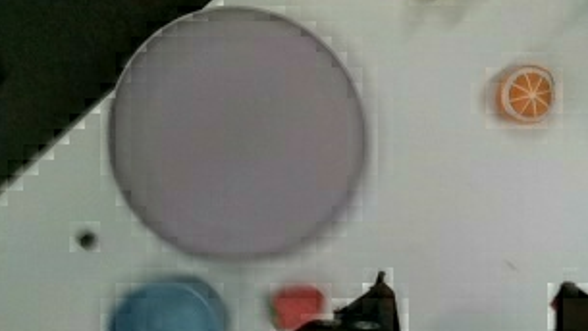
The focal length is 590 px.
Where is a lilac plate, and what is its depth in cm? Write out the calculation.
Position in the image: (238, 129)
Edge pixels: (110, 132), (365, 132)
Size in the image = 365 − 110 = 255 px
Real size ≈ 24.4 cm
Depth = focal length × real size / size in the image = 590 × 24.4 / 255 = 56.5 cm
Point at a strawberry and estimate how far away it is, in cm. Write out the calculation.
Position in the image: (295, 303)
Edge pixels: (272, 316), (321, 292)
Size in the image = √((321 − 272)² + (316 − 292)²) = 55 px
Real size ≈ 5.2 cm
Depth = focal length × real size / size in the image = 590 × 5.2 / 55 = 55.8 cm
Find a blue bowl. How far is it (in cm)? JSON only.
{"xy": [166, 328], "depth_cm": 57.8}
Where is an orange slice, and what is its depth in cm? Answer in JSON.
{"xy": [527, 93], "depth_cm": 59.4}
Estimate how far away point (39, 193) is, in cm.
57.8
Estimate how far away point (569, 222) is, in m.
0.596
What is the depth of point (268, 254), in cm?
58.3
